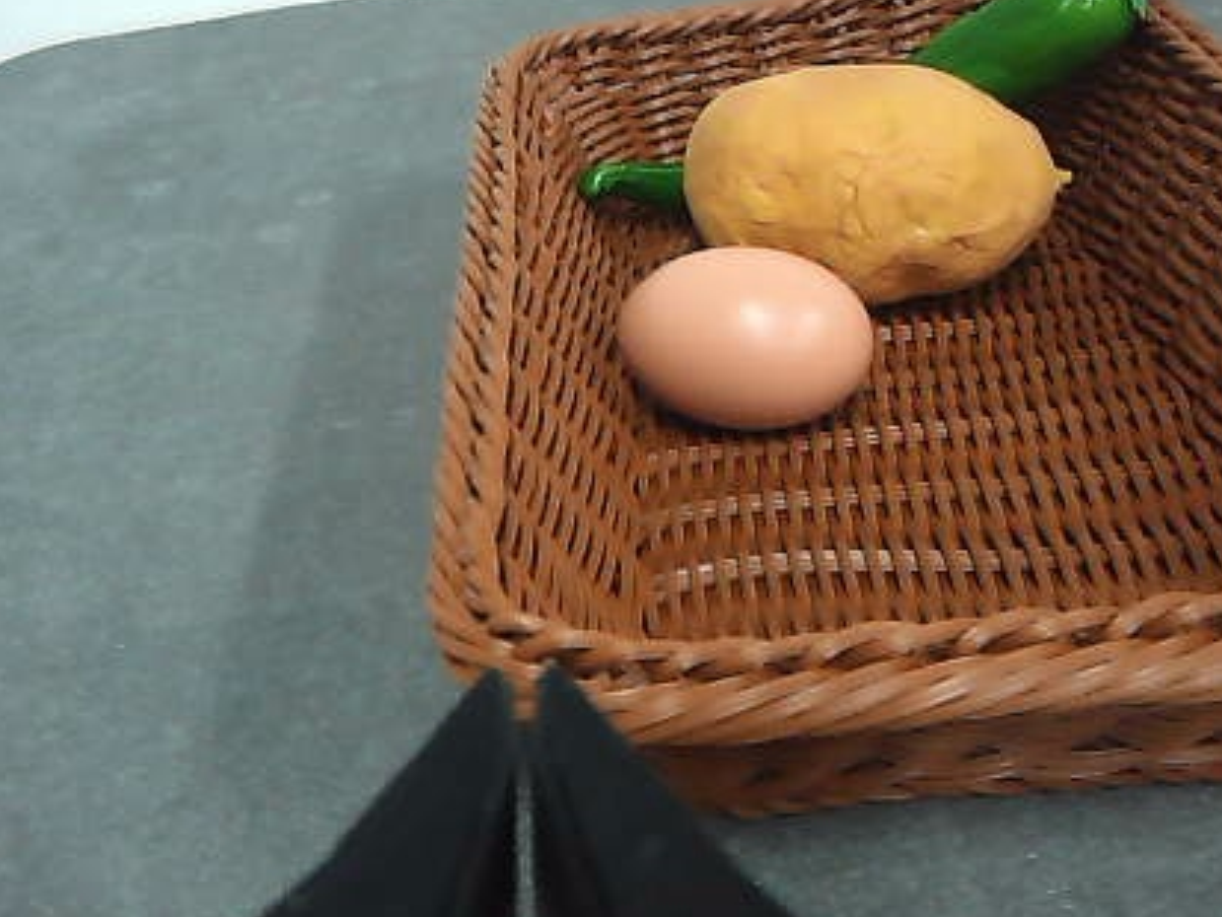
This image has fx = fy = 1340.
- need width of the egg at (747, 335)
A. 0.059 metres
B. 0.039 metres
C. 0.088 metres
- A
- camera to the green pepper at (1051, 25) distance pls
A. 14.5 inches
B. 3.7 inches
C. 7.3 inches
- A
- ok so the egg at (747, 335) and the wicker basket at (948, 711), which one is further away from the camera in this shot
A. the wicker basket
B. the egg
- B
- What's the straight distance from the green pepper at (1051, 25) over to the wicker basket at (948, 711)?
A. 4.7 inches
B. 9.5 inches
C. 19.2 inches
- B
